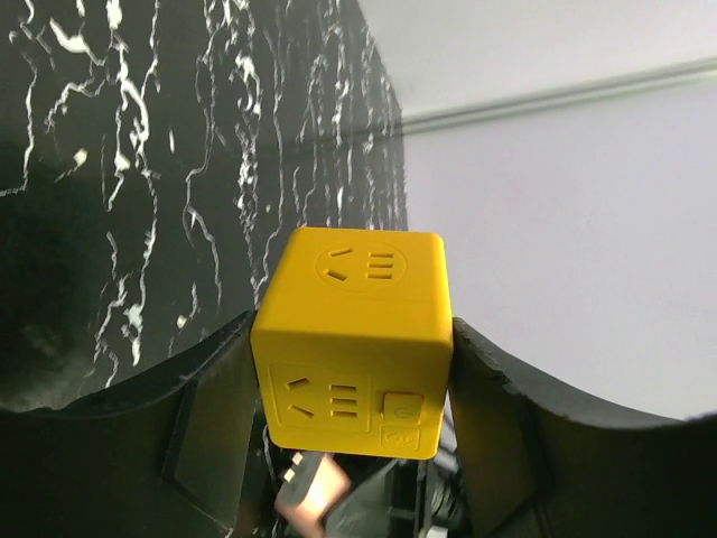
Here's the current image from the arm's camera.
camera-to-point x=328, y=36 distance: 19.6 inches.
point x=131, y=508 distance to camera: 2.5 inches.
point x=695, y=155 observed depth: 30.0 inches.
